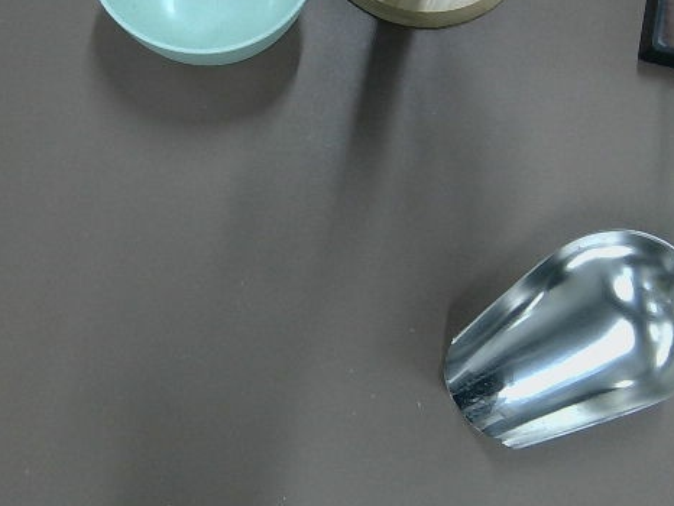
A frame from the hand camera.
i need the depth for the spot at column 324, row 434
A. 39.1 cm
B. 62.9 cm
A
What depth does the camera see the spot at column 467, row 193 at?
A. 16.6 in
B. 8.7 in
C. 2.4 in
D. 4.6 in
A
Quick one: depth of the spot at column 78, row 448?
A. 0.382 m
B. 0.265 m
A
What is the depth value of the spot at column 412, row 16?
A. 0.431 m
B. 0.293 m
A
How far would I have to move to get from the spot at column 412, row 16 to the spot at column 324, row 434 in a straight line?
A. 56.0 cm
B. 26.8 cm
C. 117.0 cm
B
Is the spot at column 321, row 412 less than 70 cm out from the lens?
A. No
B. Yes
B
